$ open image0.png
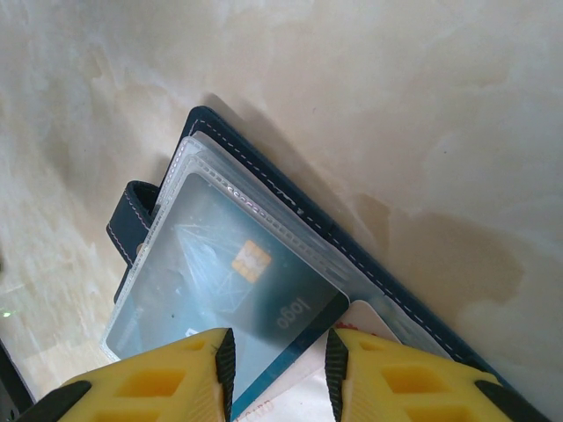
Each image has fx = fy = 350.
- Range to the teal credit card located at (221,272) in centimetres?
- Approximately 9.8 cm.
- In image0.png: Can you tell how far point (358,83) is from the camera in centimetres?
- 8.4 cm.
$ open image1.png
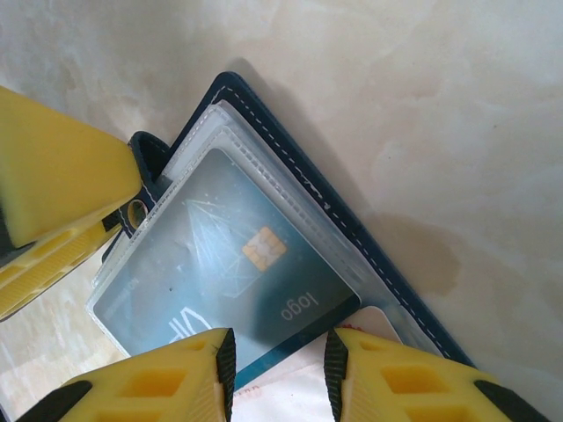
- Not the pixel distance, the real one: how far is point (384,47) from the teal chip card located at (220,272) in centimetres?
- Roughly 7.1 cm.
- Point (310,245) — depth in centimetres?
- Roughly 8.5 cm from the viewpoint.
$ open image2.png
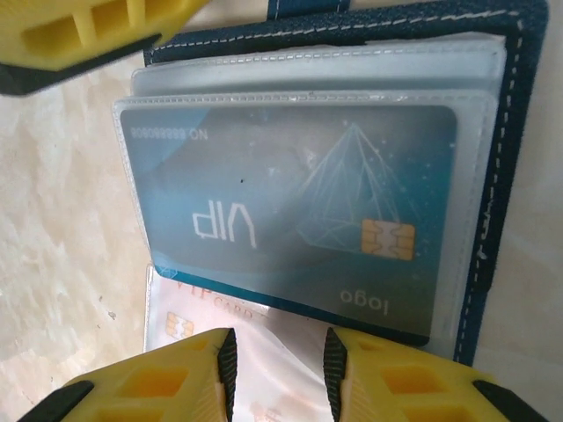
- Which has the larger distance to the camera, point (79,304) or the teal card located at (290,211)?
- It would be point (79,304).
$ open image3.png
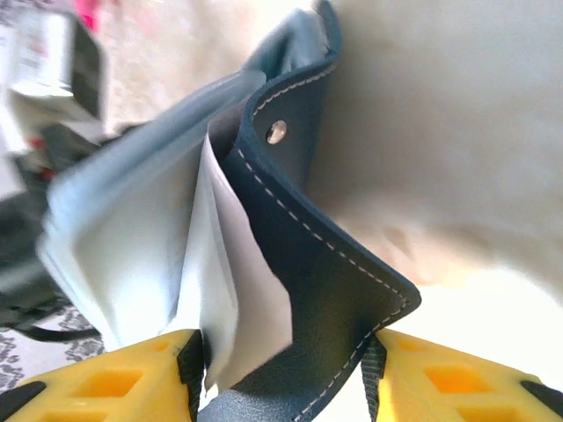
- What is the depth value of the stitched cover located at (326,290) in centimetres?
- Roughly 7.7 cm from the viewpoint.
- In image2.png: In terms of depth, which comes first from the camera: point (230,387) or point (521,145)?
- Pretty sure it's point (521,145).
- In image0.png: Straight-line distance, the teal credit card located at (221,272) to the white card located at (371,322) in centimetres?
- Looks like 4.3 cm.
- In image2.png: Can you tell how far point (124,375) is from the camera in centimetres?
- 6.5 cm, roughly.
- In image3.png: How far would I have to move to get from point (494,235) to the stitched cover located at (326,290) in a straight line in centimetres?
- Somewhere around 6.1 cm.
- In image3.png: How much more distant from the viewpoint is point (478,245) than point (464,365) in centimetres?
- Around 3.8 cm, I think.
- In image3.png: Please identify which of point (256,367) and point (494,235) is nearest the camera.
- Point (256,367), I think.
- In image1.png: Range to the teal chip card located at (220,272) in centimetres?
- The teal chip card located at (220,272) sits about 9.8 cm away.
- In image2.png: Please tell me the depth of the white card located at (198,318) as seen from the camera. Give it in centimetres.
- I'd estimate 11.4 cm.
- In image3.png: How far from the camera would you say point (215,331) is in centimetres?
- I'd say 8.5 cm.
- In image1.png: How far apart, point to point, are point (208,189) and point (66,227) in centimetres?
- I'd say 3.4 cm.
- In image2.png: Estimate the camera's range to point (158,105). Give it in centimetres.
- Its depth is about 9.0 cm.
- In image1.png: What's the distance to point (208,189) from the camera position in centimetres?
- 9.3 cm or so.
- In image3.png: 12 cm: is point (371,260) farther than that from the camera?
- Nope
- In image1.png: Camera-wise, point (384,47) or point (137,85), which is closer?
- Point (384,47), I think.
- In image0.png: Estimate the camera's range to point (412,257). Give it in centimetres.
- About 8.4 cm from the camera.
